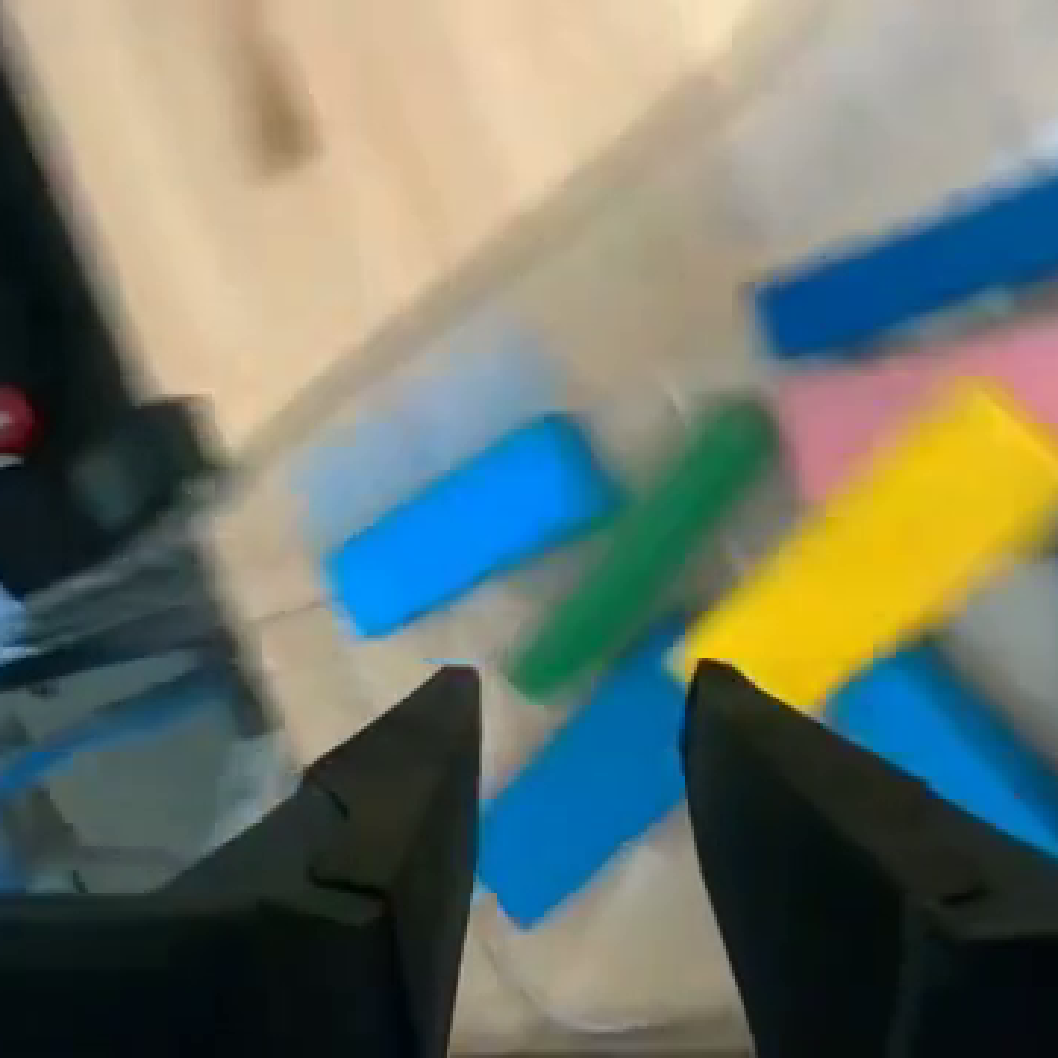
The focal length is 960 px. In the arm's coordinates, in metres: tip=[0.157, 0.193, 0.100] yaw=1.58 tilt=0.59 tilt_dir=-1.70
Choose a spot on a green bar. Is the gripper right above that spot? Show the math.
Green bar: at (662, 527)
Where the gripper would land: (802, 538)
Error right in the picture ≈ -0.031 m
Error up in the picture ≈ -0.006 m
Picture right, in the arm's axes = (cos(yaw), sin(yaw)) = (cos(1.58), sin(1.58)) = (-0.009, 1.000)
Picture up, in the arm's axes = (-sin(yaw), cos(yaw)) = (-1.000, -0.009)
Move = error right * picture right + error up * picture up = -0.031 * (-0.009, 1.000) + (-0.006) * (-1.000, -0.009) = (0.006, -0.031) m
Target = tip + move = (0.157, 0.193) + (0.006, -0.031) = (0.163, 0.162) m
Length of the move = sqrt(0.006^2 + (-0.031)^2) = 0.032 m
Lined up (within 0.02 m)? 0.032 >= 0.02, so no
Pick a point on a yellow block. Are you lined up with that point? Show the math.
Yellow block: at (971, 489)
Where the gripper would land: (802, 538)
Error right in the picture ≈ 0.026 m
Error up in the picture ≈ 0.012 m
Picture right, in the arm's axes = (cos(yaw), sin(yaw)) = (cos(1.58), sin(1.58)) = (-0.009, 1.000)
Picture up, in the arm's axes = (-sin(yaw), cos(yaw)) = (-1.000, -0.009)
Move = error right * picture right + error up * picture up = 0.026 * (-0.009, 1.000) + 0.012 * (-1.000, -0.009) = (-0.012, 0.026) m
Target = tip + move = (0.157, 0.193) + (-0.012, 0.026) = (0.145, 0.219) m
Length of the move = sqrt((-0.012)^2 + 0.026^2) = 0.029 m
Lined up (within 0.02 m)? 0.029 >= 0.02, so no
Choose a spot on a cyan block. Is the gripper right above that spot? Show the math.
Cyan block: at (527, 498)
Where the gripper would land: (802, 538)
Error right in the picture ≈ -0.061 m
Error up in the picture ≈ -0.002 m
Picture right, in the arm's axes = (cos(yaw), sin(yaw)) = (cos(1.58), sin(1.58)) = (-0.009, 1.000)
Picture up, in the arm's axes = (-sin(yaw), cos(yaw)) = (-1.000, -0.009)
Move = error right * picture right + error up * picture up = -0.061 * (-0.009, 1.000) + (-0.002) * (-1.000, -0.009) = (0.003, -0.061) m
Target = tip + move = (0.157, 0.193) + (0.003, -0.061) = (0.160, 0.132) m
Length of the move = sqrt(0.003^2 + (-0.061)^2) = 0.061 m
Lined up (within 0.02 m)? 0.061 >= 0.02, so no
